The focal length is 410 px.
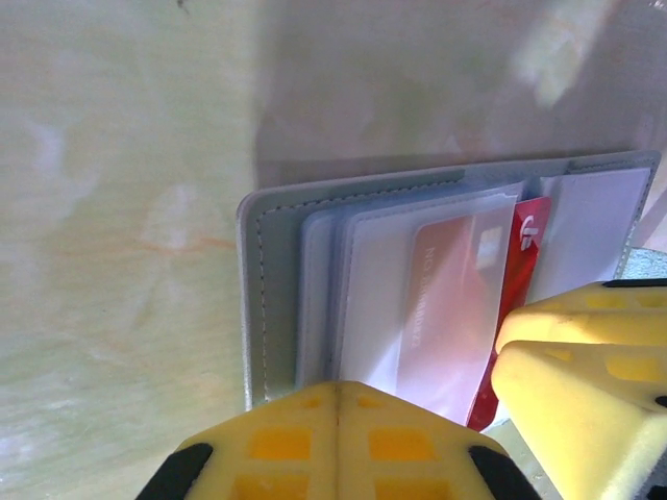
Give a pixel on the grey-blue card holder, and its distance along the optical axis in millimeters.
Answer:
[273, 292], 83 millimeters

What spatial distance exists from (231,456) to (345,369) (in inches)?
1.50

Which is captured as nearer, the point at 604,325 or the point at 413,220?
the point at 413,220

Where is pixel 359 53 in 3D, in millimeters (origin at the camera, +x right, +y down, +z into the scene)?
(5, -37, 77)

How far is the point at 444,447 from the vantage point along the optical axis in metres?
0.064

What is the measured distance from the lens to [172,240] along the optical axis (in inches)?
2.80

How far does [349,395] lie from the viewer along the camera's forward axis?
8.2cm

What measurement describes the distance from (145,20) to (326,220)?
0.043 metres

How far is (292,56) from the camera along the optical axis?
0.070m

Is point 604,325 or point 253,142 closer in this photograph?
point 253,142

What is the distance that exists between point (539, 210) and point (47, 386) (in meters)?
0.124

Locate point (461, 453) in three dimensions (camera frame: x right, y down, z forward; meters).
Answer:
(0.019, 0.031, 0.061)

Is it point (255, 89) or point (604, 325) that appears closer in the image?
point (255, 89)

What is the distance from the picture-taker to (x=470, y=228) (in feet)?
0.331

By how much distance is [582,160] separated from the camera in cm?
12.5

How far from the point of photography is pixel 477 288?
11.2 centimetres

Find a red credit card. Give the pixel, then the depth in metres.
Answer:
(526, 260), 0.123 metres

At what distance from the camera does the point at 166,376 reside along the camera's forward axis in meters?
0.080
